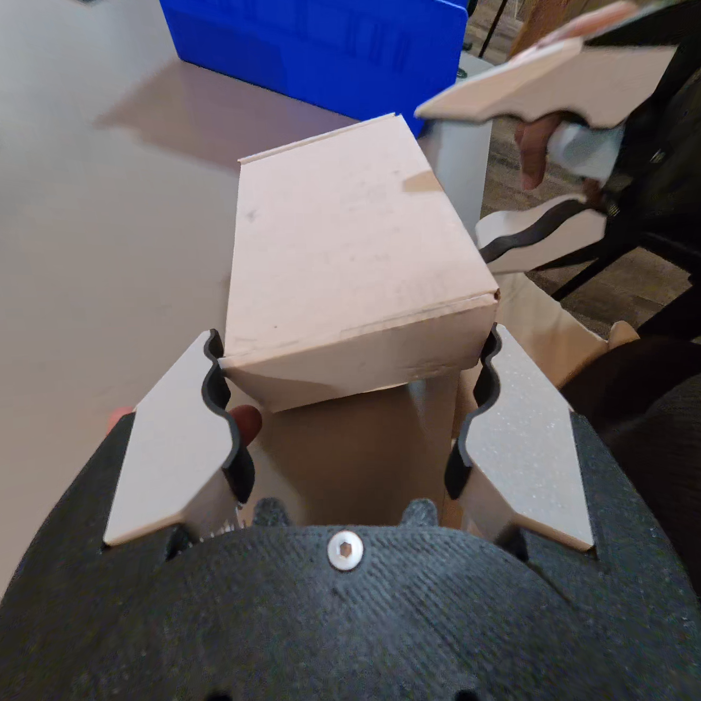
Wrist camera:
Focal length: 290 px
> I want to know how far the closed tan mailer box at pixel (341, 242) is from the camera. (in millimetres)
130 millimetres
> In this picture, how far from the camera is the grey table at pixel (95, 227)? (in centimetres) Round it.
20 centimetres
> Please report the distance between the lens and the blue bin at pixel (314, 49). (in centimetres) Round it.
27 centimetres
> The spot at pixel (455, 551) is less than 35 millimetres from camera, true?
nope
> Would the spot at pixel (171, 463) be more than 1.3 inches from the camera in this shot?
yep
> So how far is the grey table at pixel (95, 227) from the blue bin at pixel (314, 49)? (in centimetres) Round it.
25 centimetres
